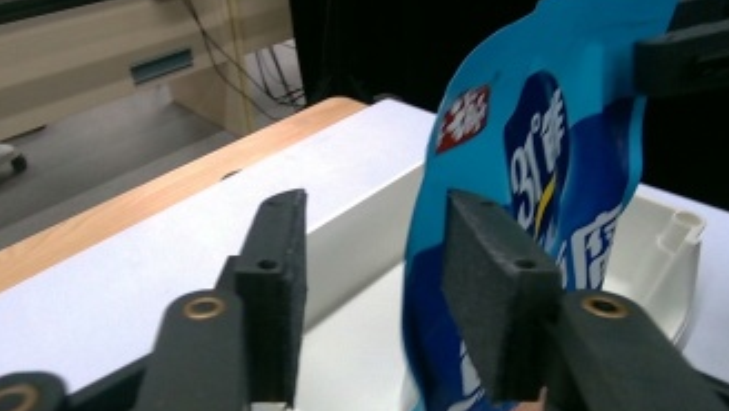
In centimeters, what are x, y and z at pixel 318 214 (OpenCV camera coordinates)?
(-4.6, 0.9, 47.9)

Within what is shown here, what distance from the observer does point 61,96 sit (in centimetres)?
128.7

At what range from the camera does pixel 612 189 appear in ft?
0.672

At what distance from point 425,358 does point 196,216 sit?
0.374 m

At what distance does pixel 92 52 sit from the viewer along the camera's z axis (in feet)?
4.274

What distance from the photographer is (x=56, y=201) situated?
1.522 meters

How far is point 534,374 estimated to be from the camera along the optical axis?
3.18 inches

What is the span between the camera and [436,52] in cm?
146.5

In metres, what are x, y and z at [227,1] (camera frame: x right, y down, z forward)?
(-0.447, -0.667, 1.532)

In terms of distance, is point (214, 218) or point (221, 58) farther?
point (221, 58)

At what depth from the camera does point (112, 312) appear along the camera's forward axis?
0.379 meters

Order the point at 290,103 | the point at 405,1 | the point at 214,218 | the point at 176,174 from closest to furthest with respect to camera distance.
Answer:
the point at 214,218 < the point at 176,174 < the point at 405,1 < the point at 290,103

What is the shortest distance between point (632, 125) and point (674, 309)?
0.211m

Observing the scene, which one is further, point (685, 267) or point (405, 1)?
point (405, 1)

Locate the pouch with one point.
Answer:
(534, 214)

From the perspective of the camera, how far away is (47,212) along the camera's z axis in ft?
4.854

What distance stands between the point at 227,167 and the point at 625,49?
0.475 metres

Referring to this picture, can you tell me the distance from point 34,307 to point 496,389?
1.400 feet
